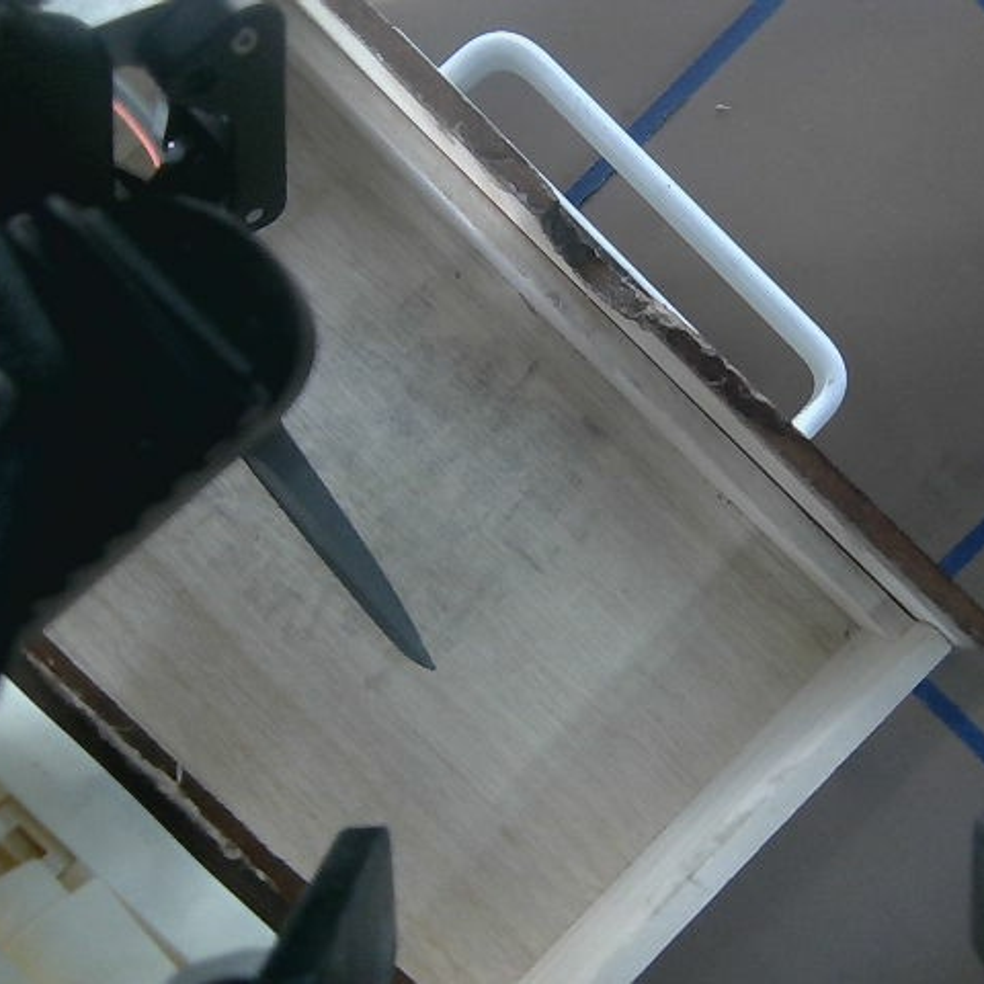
How far forward of the tool tip is the white handle near (493,52), along the tool axis?
Around 155 millimetres forward.

Which way must you shift to be aligned with the white handle near (493,52): left or right?
left

gripper cam: up or down to line up with the white handle near (493,52)?
Shift up.

